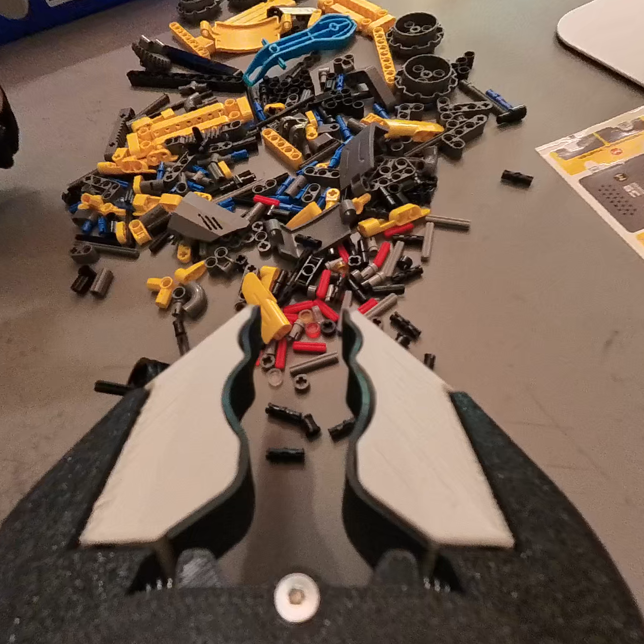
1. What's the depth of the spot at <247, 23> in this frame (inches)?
The spot at <247, 23> sits about 13.1 in away.
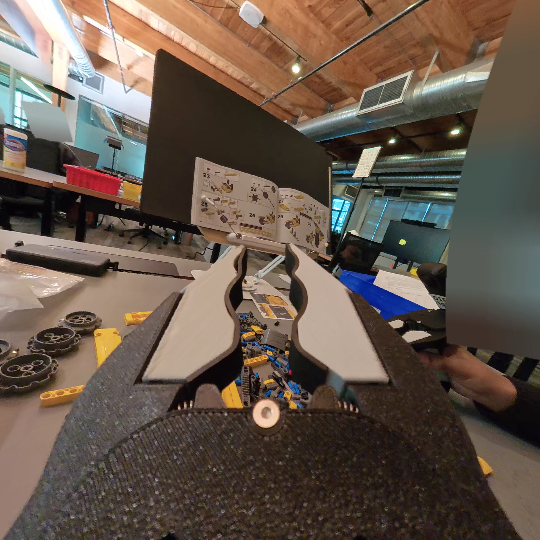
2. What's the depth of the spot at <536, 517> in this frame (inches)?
The spot at <536, 517> sits about 8.3 in away.
